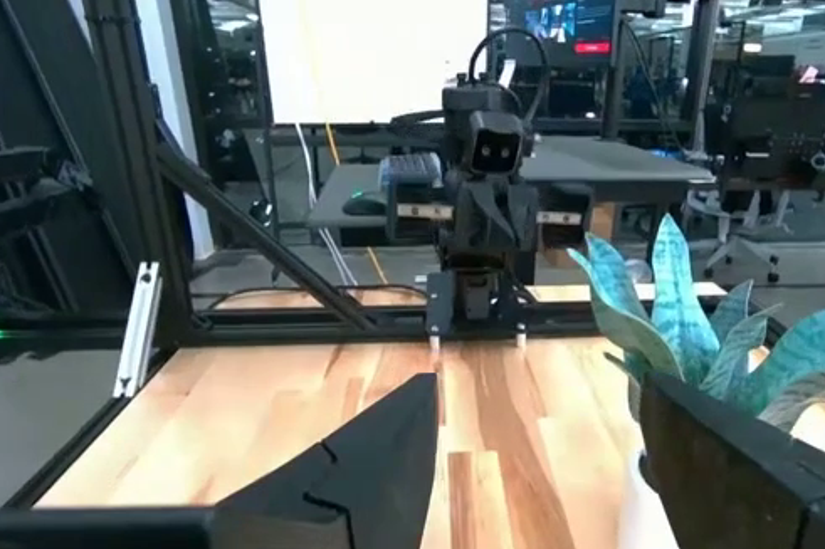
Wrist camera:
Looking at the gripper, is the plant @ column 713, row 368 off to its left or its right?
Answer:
right
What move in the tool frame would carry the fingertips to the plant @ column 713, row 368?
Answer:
right 10.9 cm / down 8.3 cm / forward 16.8 cm
